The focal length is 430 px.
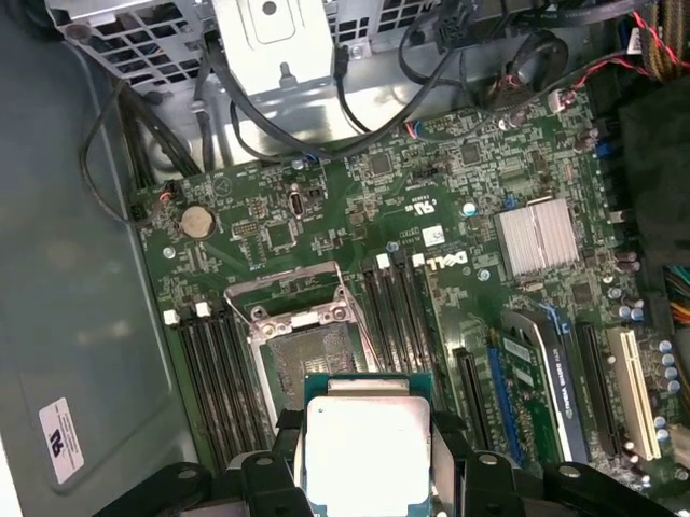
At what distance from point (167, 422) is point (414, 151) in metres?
0.231

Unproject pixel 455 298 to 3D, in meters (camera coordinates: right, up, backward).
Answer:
(0.073, -0.023, -0.282)

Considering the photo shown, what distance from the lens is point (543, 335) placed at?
0.703 feet

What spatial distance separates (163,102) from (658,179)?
311mm

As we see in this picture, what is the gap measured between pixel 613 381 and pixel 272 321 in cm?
23.2

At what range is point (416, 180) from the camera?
0.914 feet

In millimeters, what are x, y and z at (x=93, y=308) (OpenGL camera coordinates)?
(-127, -23, -214)

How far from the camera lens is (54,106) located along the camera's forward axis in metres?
0.221

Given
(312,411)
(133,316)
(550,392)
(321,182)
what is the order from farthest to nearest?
(321,182) → (133,316) → (550,392) → (312,411)

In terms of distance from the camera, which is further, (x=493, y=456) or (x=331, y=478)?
(x=331, y=478)

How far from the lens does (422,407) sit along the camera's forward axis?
14.0 centimetres

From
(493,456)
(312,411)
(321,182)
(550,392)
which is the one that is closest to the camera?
(493,456)

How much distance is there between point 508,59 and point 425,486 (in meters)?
0.249

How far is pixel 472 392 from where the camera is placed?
281mm

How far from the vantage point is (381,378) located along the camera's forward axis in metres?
0.151

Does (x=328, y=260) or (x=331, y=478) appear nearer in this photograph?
(x=331, y=478)

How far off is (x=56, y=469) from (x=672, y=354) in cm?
35.0

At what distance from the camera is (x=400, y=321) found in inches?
11.02

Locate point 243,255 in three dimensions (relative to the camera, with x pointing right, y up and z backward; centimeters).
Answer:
(-6.7, 0.5, -27.9)

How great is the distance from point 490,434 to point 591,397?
0.240ft

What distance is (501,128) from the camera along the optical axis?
27.9cm

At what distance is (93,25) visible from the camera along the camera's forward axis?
7.94 inches

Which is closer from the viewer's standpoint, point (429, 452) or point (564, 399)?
point (429, 452)
